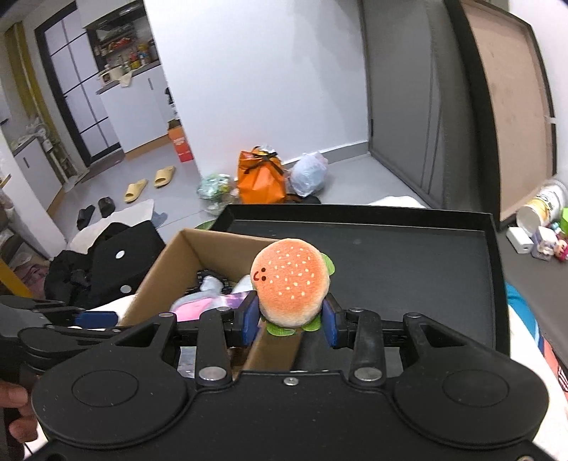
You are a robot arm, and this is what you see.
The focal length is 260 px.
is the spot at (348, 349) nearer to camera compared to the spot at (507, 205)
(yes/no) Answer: Yes.
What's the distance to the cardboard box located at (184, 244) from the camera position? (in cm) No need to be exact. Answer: 31 centimetres.
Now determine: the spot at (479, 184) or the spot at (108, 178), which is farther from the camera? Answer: The spot at (108, 178).
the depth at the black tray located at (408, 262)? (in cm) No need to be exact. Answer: 31 centimetres.
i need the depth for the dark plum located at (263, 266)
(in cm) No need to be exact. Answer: Dark plum not visible.
